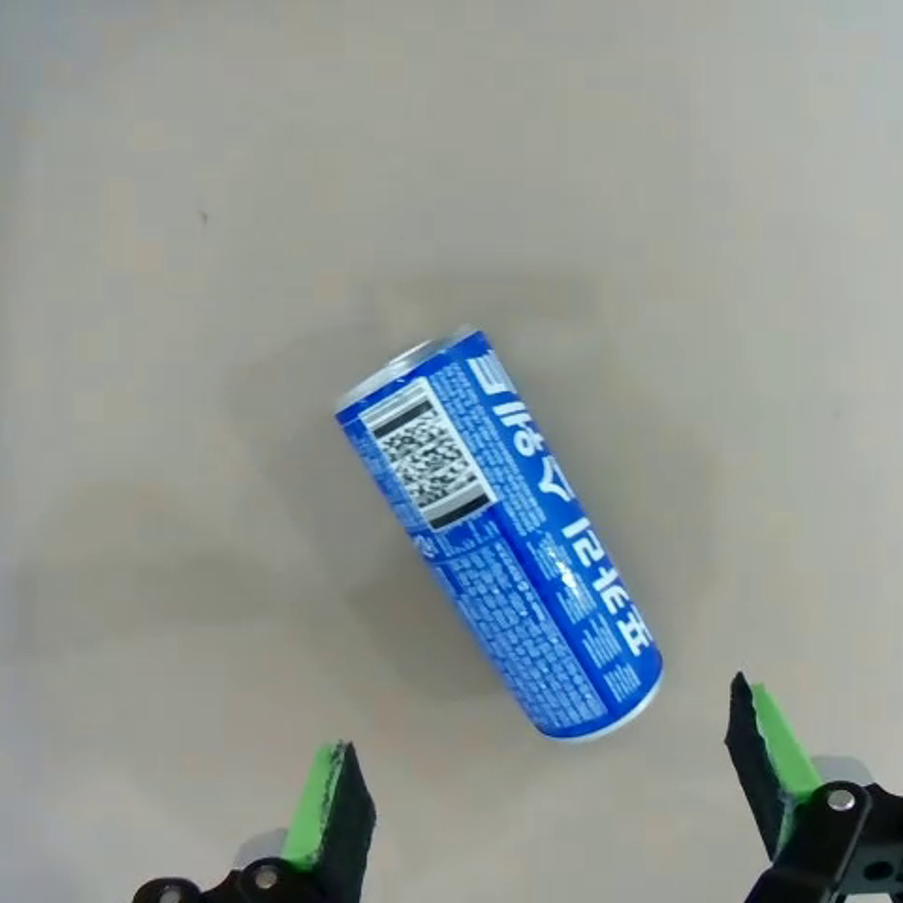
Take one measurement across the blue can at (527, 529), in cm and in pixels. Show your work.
True size ~ 4.9 cm
Opposite edges: (440, 582), (578, 500)
Size in the image = sqrt((578 - 440)**2 + (582 - 500)**2) = 161 px
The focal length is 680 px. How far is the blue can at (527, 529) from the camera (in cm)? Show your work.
Distance from the camera = focal length * true size / size in the image = 680 * 4.9 / 161 = 20.7 cm
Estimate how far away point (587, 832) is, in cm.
29.3
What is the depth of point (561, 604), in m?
0.201
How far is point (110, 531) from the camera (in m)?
0.216
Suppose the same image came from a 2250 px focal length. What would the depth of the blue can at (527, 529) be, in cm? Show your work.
Distance from the camera = focal length * true size / size in the image = 2250 * 4.9 / 161 = 68.5 cm
